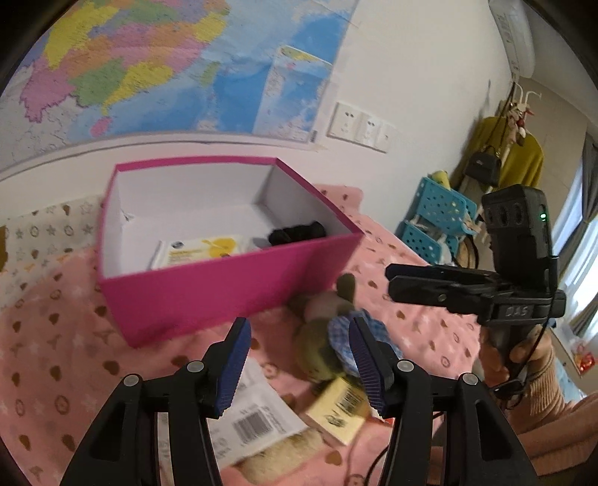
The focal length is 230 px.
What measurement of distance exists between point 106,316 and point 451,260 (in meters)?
1.227

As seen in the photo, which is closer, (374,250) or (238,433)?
(238,433)

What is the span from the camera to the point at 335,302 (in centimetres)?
25.0

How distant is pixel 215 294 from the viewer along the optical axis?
0.656ft

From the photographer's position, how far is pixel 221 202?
40.4 centimetres

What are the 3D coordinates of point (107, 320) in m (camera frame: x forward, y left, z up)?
(0.189, 0.221, -0.066)

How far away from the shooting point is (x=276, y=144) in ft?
1.356

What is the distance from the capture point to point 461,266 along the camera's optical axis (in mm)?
991

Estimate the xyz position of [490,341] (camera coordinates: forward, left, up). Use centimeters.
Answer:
(14.6, -17.2, -7.1)

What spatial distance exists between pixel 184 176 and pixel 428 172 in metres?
0.908

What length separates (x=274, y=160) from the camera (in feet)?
1.311

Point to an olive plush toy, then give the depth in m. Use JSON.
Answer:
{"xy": [321, 337], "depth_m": 0.207}

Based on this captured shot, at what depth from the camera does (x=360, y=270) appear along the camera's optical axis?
40.4 cm

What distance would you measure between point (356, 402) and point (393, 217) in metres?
0.829

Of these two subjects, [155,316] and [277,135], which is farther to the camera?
[277,135]

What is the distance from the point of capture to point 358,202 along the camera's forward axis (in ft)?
2.054

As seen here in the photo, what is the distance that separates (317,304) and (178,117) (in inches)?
13.72

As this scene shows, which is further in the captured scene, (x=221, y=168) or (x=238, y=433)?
(x=221, y=168)
